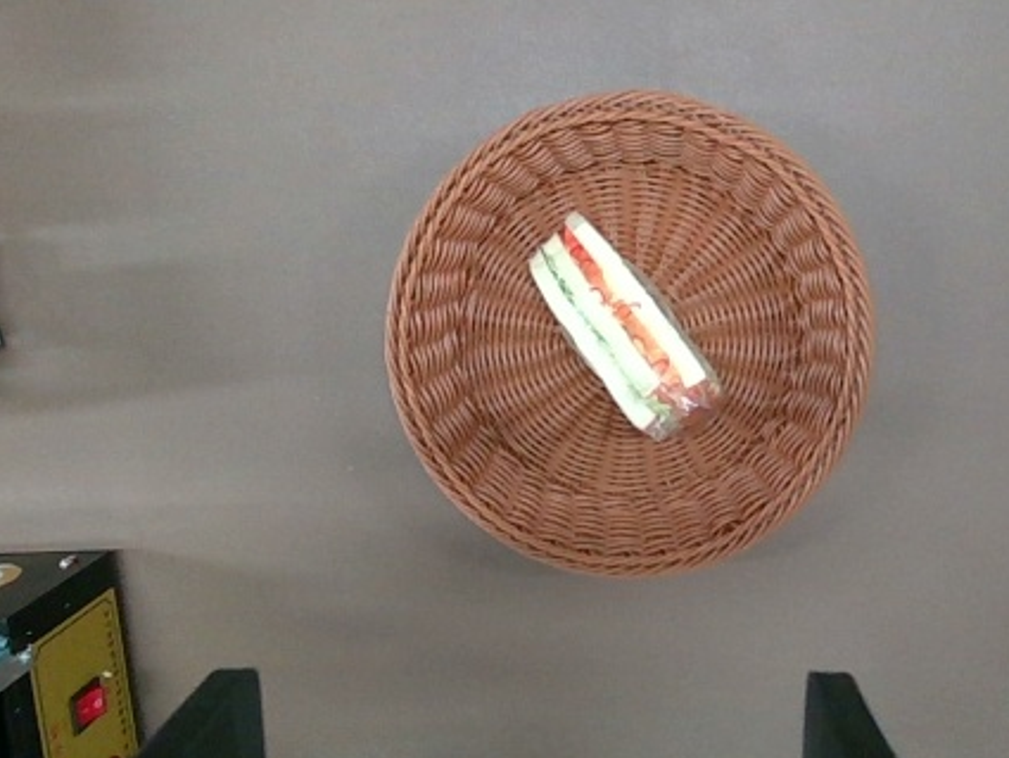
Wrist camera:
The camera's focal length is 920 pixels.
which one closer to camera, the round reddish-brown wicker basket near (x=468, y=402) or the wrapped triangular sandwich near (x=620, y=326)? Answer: The wrapped triangular sandwich
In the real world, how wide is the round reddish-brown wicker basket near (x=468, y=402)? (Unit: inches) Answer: 11.5 inches
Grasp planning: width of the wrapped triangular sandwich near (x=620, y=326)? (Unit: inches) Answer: 2.0 inches
